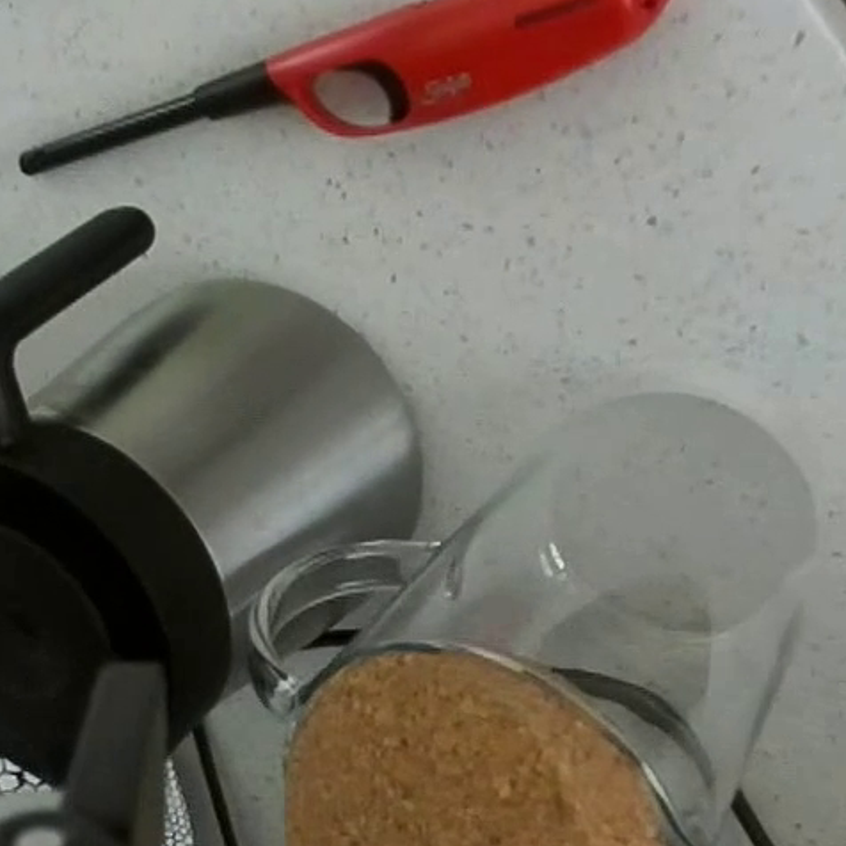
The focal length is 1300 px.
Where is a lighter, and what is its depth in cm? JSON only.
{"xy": [514, 39], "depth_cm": 42.0}
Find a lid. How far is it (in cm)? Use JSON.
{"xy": [473, 830], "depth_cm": 30.8}
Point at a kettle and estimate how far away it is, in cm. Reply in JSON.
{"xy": [283, 420], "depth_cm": 49.7}
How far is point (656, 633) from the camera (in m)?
0.52
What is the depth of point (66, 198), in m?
0.58
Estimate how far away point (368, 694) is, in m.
0.34
